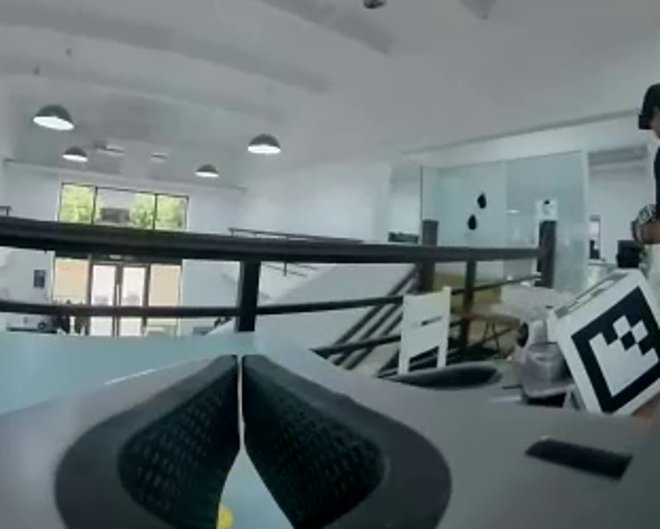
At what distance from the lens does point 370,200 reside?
4.51 m

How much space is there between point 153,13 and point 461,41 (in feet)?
12.10

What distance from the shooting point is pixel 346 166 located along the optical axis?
4.78 metres

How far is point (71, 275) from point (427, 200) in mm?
6598

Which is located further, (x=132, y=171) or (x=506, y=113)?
(x=132, y=171)

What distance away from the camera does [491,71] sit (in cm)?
330.6

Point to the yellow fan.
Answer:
(226, 521)

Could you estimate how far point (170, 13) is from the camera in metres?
2.58

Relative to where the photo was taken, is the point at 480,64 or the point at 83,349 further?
the point at 480,64

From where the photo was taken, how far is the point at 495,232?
15.253ft

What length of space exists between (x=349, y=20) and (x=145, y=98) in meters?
3.34

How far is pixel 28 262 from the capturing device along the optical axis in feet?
13.98

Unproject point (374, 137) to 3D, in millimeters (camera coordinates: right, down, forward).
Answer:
(694, -1773, 4443)

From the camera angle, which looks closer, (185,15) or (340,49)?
(185,15)

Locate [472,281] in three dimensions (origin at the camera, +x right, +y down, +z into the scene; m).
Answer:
(0.771, 0.105, 1.795)

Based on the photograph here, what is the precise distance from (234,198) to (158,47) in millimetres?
3046

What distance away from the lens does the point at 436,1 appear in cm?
266.4

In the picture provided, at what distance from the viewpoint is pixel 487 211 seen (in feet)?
15.53
